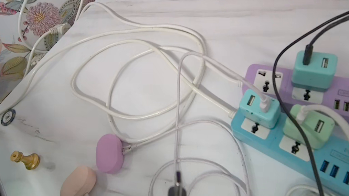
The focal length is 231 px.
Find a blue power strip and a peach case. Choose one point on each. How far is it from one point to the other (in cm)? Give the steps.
Blue power strip: at (345, 161), depth ≈ 24.9 cm
Peach case: at (78, 184), depth ≈ 36.7 cm
Gap in the image plane ≈ 34.0 cm
Depth gap = 36.7 − 24.9 = 11.8 cm
Total distance = √(gap in the image plane² + depth gap²) = √(34.0² + 11.8²) = 36.0 cm
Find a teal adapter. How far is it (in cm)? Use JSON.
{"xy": [312, 68], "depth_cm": 26.0}
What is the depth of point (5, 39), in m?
0.582
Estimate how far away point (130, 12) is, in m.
0.545
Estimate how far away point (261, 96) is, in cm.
25.7
